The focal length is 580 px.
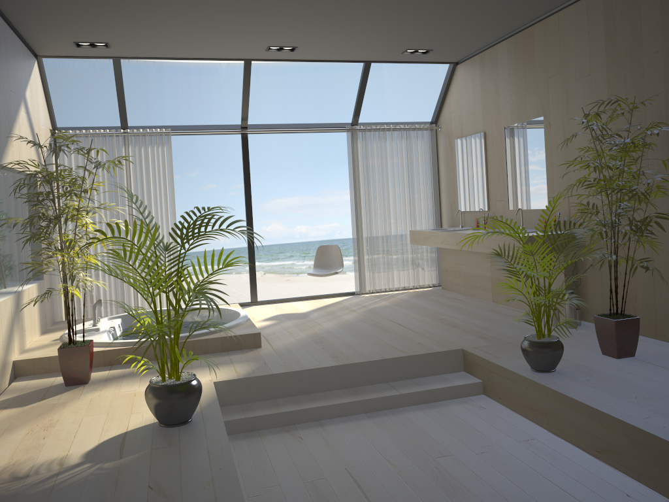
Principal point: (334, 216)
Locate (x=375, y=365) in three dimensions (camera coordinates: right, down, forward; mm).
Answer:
(296, 1067, 4131)

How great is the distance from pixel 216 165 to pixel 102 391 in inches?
532

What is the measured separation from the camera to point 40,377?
4.19m

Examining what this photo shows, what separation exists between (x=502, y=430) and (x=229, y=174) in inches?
566

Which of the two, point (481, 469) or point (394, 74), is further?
point (394, 74)

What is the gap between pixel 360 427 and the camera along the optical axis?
359 centimetres

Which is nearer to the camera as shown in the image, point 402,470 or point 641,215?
point 402,470

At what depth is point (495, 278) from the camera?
611 centimetres

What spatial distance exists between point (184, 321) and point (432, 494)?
383 cm

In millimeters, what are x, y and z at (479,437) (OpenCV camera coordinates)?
(834, 1275, 3334)

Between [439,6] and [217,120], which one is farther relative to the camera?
[217,120]

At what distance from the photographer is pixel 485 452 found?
3131 millimetres

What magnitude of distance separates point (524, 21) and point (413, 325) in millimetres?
3030

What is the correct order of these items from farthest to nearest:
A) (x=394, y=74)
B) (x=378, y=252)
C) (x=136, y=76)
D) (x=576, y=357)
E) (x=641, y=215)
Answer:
(x=394, y=74), (x=136, y=76), (x=378, y=252), (x=641, y=215), (x=576, y=357)

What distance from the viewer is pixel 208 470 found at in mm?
2506

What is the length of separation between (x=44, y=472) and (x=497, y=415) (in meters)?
2.57

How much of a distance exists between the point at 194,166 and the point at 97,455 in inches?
571

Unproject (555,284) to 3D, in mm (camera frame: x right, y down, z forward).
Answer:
(1969, 603, 5150)

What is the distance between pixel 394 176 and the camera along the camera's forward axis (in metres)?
7.29

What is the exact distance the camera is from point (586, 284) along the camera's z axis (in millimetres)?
4964

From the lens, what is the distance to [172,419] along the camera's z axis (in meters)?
3.02

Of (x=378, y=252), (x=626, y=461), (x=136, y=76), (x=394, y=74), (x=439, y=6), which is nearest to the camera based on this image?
(x=626, y=461)

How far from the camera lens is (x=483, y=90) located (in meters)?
6.38
